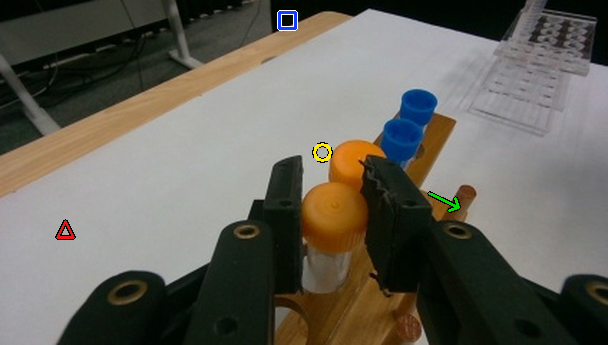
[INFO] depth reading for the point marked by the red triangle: 240 mm.
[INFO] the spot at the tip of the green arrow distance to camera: 179 mm.
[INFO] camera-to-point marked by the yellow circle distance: 305 mm.
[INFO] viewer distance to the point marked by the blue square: 1511 mm.
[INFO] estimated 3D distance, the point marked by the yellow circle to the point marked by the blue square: 1408 mm.
